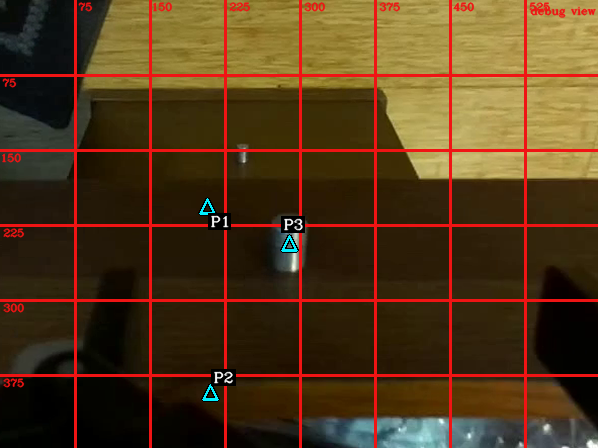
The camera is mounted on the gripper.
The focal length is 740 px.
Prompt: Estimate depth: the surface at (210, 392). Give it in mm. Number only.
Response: 206

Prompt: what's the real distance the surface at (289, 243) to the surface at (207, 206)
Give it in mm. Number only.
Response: 51

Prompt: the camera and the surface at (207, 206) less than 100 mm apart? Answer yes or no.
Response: No

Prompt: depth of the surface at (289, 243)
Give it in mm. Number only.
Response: 247

